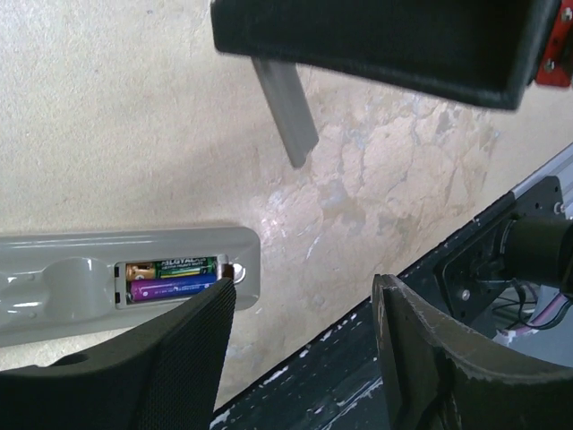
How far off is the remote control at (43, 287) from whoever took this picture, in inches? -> about 7.2 inches
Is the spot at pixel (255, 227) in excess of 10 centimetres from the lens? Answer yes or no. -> yes
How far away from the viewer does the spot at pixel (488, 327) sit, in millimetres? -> about 357 millimetres
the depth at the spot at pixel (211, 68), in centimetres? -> about 22.7 centimetres
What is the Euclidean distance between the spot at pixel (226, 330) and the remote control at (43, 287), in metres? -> about 0.096 metres
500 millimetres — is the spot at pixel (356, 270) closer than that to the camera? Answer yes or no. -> yes
